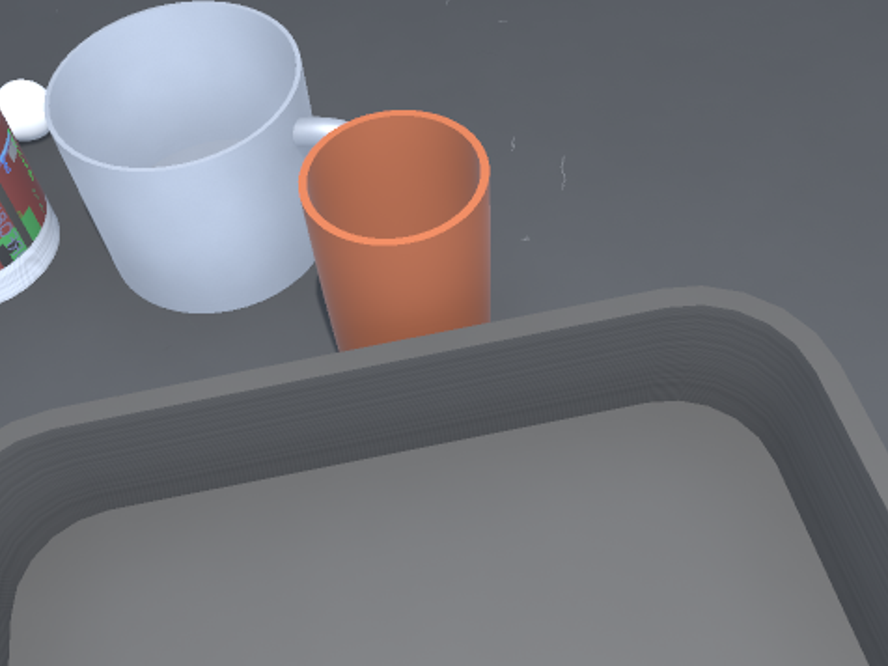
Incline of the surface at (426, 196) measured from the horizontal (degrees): 90
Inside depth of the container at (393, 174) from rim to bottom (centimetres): 8.5
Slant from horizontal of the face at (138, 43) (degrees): 90
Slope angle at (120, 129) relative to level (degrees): 90
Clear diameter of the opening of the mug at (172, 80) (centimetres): 8.8
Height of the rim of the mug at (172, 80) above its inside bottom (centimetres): 6.5
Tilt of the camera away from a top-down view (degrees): 38
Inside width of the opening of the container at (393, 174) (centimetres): 5.2
